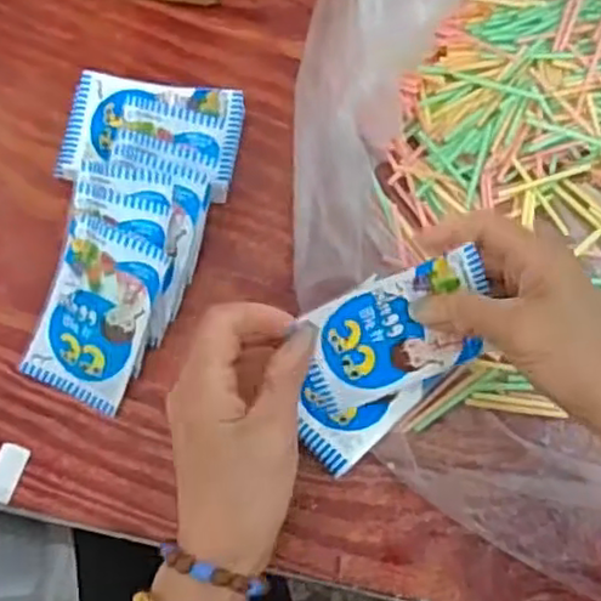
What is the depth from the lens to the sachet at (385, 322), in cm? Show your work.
Opposite edges: (312, 363), (490, 291)
Real size across the view ~ 10.1 cm
Size in pixels = sqrt((490 - 312)**2 + (363 - 291)**2) = 192 px
Focal length ~ 770 px
Distance from the camera = focal length * real size / size in pixels = 770 * 10.1 / 192 = 40.5 cm
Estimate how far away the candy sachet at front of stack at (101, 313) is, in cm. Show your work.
Opposite edges: (125, 230), (69, 396)
Real size across the view ~ 10.4 cm
Size in pixels = sqrt((125 - 69)**2 + (396 - 230)**2) = 175 px
Distance from the camera = focal length * real size / size in pixels = 770 * 10.4 / 175 = 45.8 cm
